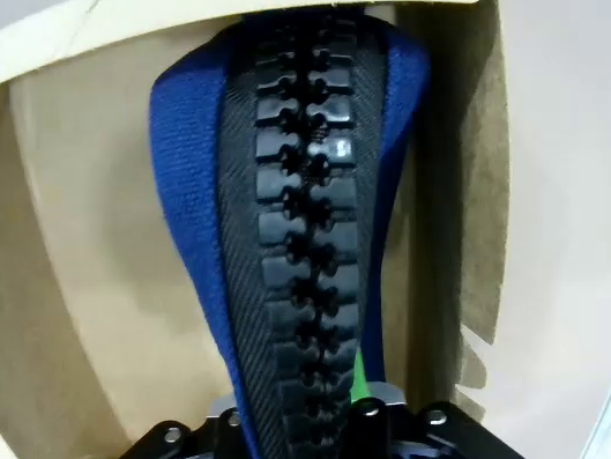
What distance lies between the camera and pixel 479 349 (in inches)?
4.98

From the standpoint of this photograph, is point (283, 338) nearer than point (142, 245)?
Yes

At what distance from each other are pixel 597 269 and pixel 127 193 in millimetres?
251

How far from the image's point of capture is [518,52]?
0.521ft

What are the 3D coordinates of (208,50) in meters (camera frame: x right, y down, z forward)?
(-0.019, -0.035, 0.075)

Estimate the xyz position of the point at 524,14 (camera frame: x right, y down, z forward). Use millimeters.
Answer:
(98, -97, 152)

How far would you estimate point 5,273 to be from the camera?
14.8 cm

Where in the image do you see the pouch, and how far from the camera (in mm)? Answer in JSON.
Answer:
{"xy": [303, 231], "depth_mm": 66}

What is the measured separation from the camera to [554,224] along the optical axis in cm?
18.9

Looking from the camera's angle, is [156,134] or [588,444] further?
[588,444]

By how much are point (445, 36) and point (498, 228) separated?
0.063 meters

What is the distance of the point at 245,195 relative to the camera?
0.217ft

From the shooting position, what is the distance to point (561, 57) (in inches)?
6.26

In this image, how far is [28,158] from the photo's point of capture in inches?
6.53

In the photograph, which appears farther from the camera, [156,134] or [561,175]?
[561,175]

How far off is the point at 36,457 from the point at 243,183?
0.170m

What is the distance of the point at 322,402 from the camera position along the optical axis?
7.4 centimetres

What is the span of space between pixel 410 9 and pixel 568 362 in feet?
0.745
